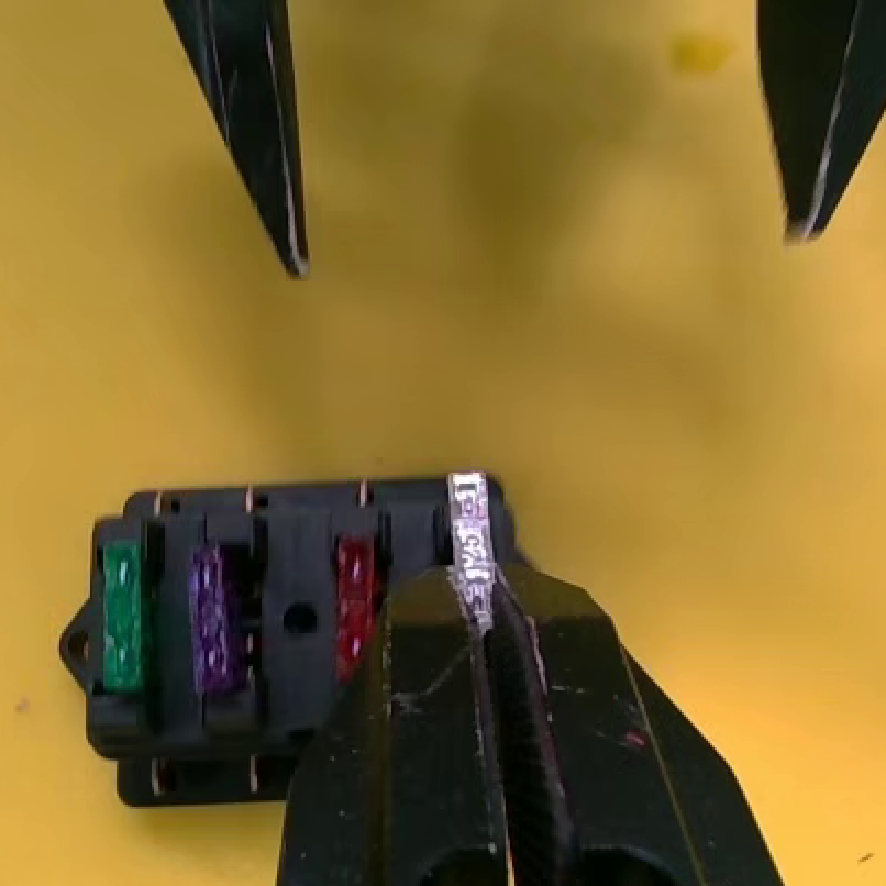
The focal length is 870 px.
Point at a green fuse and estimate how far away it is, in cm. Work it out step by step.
Location: (124, 632)
Edge pixels: (122, 541), (124, 691)
Size in pixels = √((124 - 122)² + (691 - 541)²) = 150 px
Physical size ≈ 2.3 cm
Distance = focal length · physical size / size in pixels = 870 · 2.3 / 150 = 13.3 cm
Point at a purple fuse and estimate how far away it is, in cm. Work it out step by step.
Location: (220, 654)
Edge pixels: (214, 545), (222, 692)
Size in pixels = √((222 - 214)² + (692 - 545)²) = 147 px
Physical size ≈ 2.3 cm
Distance = focal length · physical size / size in pixels = 870 · 2.3 / 147 = 13.6 cm
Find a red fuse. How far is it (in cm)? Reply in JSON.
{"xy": [359, 592], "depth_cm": 13.6}
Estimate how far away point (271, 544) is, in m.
0.14
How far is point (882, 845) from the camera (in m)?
0.14
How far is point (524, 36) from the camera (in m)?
0.18
